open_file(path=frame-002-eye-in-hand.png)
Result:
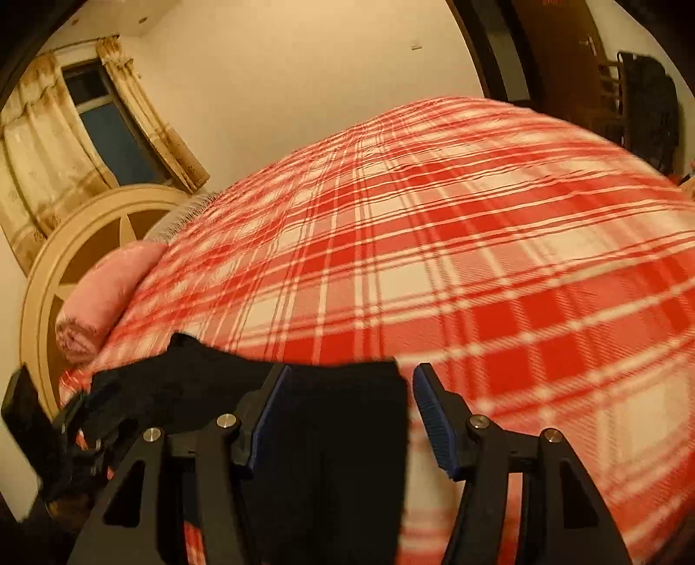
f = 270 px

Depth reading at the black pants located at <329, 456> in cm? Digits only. 14.8
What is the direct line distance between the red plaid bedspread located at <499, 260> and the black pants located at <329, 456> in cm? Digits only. 20.3
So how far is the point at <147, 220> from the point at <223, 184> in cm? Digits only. 94.3
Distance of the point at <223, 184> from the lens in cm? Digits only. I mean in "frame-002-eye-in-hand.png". 205.4
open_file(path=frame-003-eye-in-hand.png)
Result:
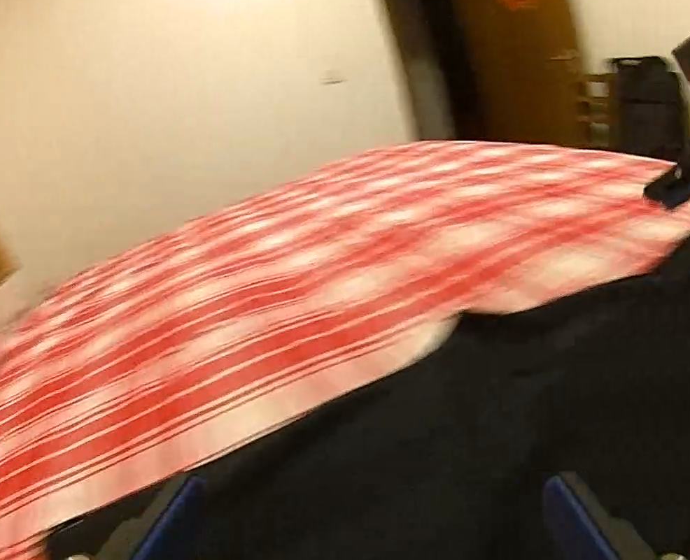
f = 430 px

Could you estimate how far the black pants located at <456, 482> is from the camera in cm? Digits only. 19.3
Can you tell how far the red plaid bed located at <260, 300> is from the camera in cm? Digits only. 51.6
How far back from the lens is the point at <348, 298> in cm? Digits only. 45.5
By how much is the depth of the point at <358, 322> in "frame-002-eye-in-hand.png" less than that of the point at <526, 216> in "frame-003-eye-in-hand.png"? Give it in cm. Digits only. 32.3
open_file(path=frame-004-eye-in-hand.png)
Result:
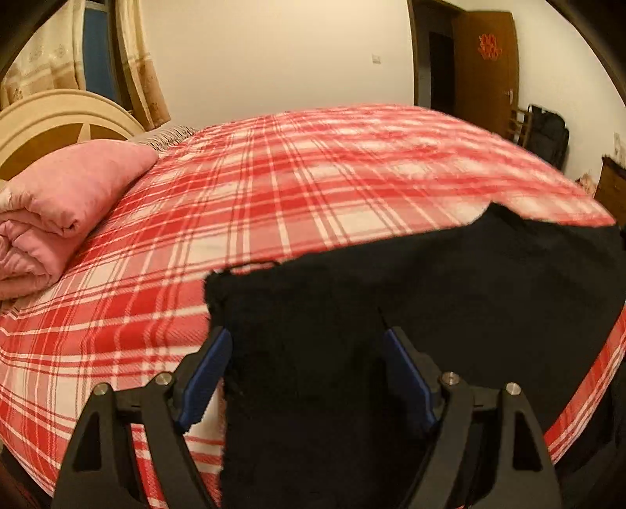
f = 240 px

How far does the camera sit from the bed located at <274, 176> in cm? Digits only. 37.3
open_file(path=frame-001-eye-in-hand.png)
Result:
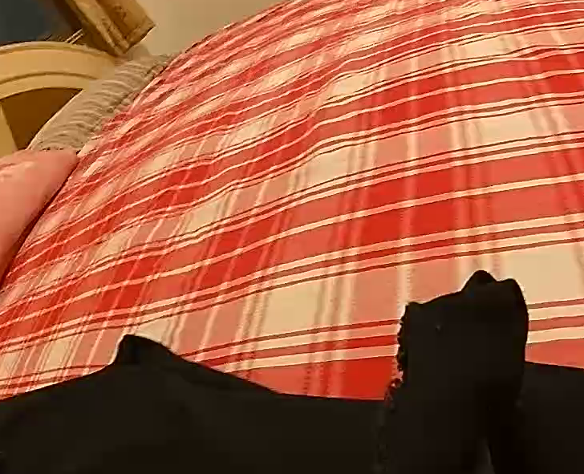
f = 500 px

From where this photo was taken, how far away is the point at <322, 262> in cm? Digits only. 35.8
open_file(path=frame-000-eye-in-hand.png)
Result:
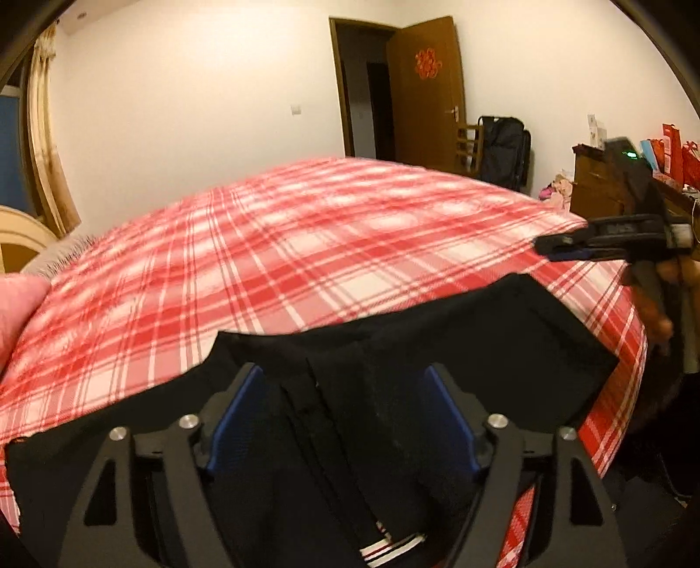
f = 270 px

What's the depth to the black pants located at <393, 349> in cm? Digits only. 20.1
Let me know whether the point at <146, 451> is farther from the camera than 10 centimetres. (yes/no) no
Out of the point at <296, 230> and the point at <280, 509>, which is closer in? point at <280, 509>
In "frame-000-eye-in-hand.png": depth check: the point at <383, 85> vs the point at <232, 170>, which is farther point at <383, 85>
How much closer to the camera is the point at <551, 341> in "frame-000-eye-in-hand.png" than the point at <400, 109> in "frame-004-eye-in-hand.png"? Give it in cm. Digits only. 86.0
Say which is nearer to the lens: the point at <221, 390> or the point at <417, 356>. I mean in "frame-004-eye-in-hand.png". point at <417, 356>
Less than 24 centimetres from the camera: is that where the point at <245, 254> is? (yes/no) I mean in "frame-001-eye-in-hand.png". no
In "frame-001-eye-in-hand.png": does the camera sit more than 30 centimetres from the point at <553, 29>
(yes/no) yes
